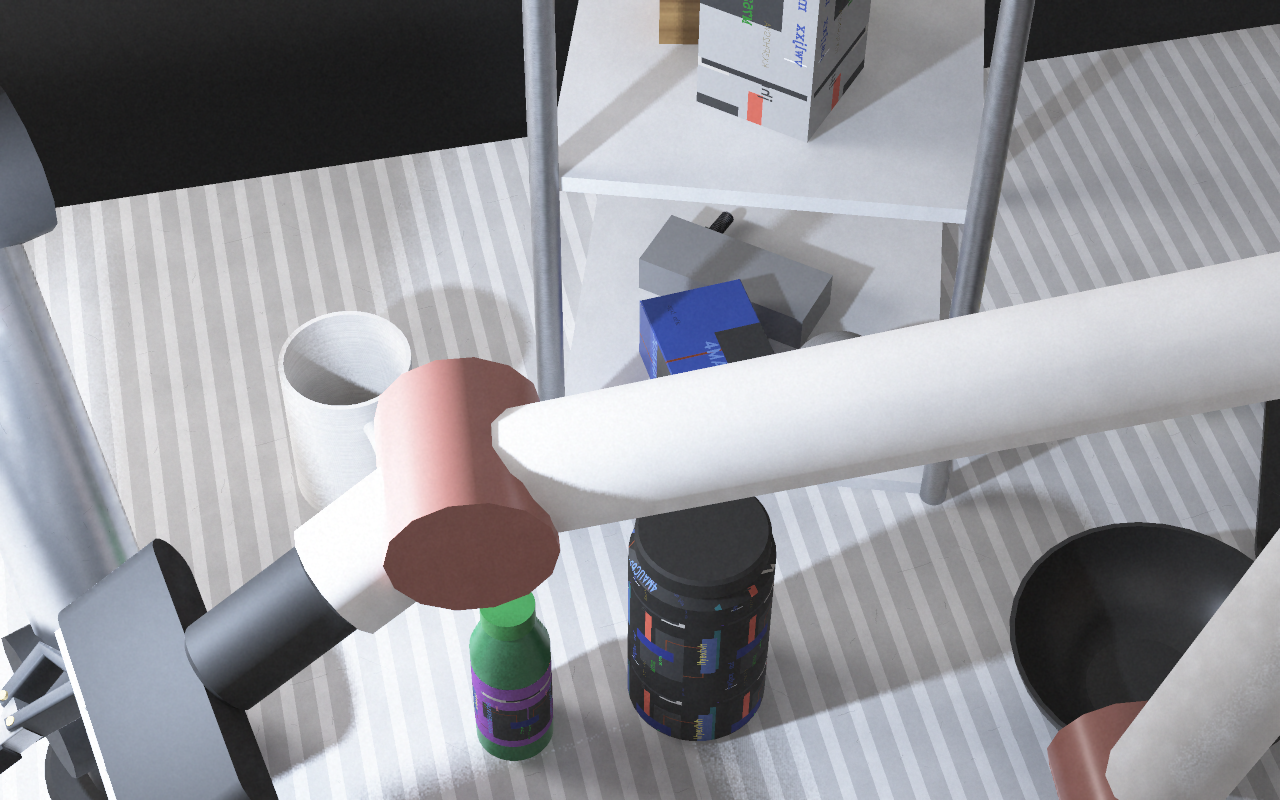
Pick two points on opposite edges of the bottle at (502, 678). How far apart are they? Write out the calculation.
Physical span ≈ 4.3 cm
Opposite edges: (472, 681), (551, 674)
Span in the image = √((551 - 472)² + (681 - 674)²) = 79 px
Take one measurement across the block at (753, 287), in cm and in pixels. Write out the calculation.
Physical span ≈ 12.5 cm
Opposite edges: (647, 247), (822, 314)
Span in the image = √((822 - 647)² + (314 - 247)²) = 187 px
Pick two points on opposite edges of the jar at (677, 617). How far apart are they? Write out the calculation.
Physical span ≈ 7.7 cm
Opposite edges: (628, 617), (770, 618)
Span in the image = √((770 - 628)² + (618 - 617)²) = 142 px
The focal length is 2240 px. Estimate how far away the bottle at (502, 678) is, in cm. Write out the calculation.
Distance from the camera = focal length × physical span / span in the image = 2240 × 4.3 / 79 = 121.9 cm
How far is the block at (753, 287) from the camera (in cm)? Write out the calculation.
Distance from the camera = focal length × physical span / span in the image = 2240 × 12.5 / 187 = 149.7 cm
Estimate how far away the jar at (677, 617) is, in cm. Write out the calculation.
Distance from the camera = focal length × physical span / span in the image = 2240 × 7.7 / 142 = 121.5 cm
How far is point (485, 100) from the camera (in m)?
1.72
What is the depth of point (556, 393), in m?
1.35
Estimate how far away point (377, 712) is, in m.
1.29
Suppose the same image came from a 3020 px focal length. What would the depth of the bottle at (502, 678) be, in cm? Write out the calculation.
Distance from the camera = focal length × physical span / span in the image = 3020 × 4.3 / 79 = 164.4 cm
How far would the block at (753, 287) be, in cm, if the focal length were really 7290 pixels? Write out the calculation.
Distance from the camera = focal length × physical span / span in the image = 7290 × 12.5 / 187 = 487.3 cm
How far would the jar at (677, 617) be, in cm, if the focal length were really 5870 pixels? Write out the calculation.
Distance from the camera = focal length × physical span / span in the image = 5870 × 7.7 / 142 = 318.3 cm
